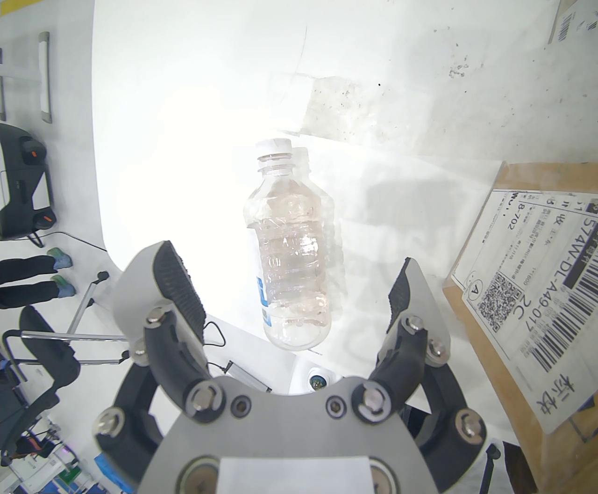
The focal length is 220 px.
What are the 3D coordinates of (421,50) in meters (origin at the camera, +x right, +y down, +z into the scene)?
(0.095, -0.145, 0.152)

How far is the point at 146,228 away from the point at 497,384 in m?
0.376

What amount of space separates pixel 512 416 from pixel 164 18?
1.305 feet

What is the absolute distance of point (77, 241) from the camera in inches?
54.69

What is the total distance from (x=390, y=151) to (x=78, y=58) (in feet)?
5.217

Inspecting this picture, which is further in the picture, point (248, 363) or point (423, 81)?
point (248, 363)

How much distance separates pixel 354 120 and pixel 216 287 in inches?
9.75

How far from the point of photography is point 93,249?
135.3cm

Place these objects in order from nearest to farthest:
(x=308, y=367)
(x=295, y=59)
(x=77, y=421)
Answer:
(x=295, y=59) < (x=308, y=367) < (x=77, y=421)

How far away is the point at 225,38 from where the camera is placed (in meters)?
0.194

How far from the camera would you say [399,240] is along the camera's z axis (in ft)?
0.658

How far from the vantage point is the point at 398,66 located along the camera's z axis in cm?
16.0

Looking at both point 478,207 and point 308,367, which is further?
point 308,367

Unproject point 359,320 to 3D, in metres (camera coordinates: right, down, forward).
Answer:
(0.073, 0.078, 0.241)

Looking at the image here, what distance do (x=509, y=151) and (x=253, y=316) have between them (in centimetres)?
29.7

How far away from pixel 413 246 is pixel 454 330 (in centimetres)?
9.7

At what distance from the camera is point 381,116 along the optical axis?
6.88 inches

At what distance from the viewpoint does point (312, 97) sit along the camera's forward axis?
0.613 feet

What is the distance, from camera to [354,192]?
0.658 feet

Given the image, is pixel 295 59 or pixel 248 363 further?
pixel 248 363

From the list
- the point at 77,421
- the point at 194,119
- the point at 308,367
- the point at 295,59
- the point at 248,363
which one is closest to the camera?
the point at 295,59

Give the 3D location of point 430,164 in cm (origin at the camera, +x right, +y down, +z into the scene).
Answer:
(11.1, -6.7, 17.4)

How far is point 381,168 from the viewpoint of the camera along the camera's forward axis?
0.613 feet
